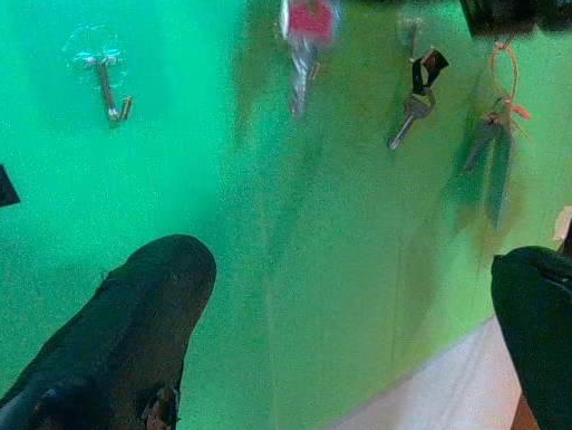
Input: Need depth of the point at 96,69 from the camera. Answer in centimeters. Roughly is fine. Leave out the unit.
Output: 19
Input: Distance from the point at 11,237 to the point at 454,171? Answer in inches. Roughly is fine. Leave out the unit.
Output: 12
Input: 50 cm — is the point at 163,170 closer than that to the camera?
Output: Yes
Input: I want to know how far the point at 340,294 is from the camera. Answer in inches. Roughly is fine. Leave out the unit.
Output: 13
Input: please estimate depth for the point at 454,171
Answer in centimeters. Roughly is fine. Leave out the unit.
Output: 35
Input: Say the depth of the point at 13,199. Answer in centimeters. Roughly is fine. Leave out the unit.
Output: 19
